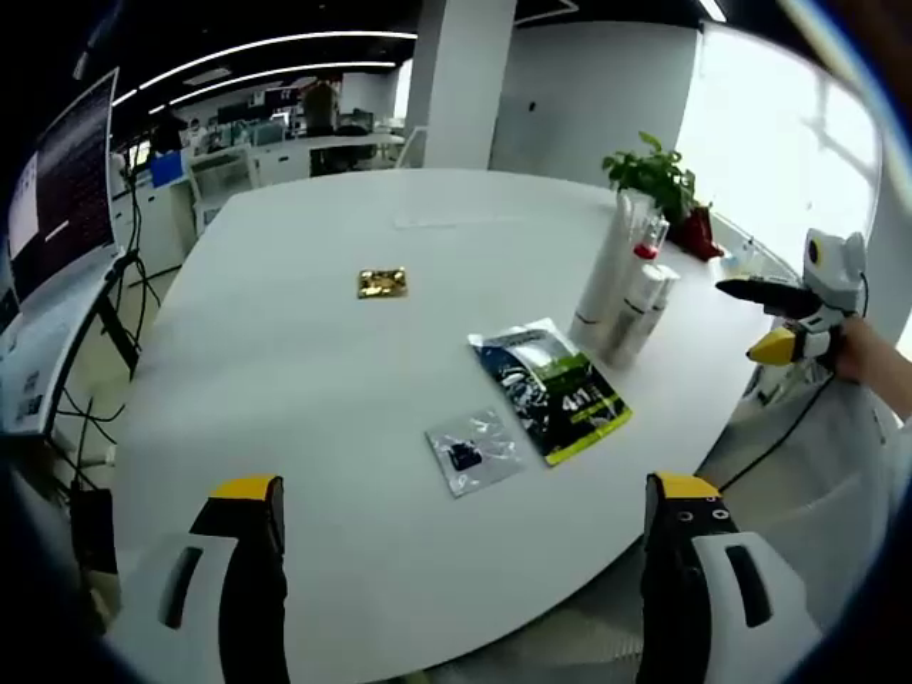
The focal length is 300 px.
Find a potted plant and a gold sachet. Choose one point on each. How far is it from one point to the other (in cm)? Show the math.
Potted plant: at (651, 168), depth ≈ 73.8 cm
Gold sachet: at (381, 282), depth ≈ 39.3 cm
Gap across the image ≈ 89.1 cm
Depth gap = 73.8 - 39.3 = 34.5 cm
Distance = √(gap across the image² + depth gap²) = √(89.1² + 34.5²) = 95.5 cm
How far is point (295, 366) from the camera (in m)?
0.269
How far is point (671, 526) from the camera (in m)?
0.054
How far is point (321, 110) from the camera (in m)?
2.786
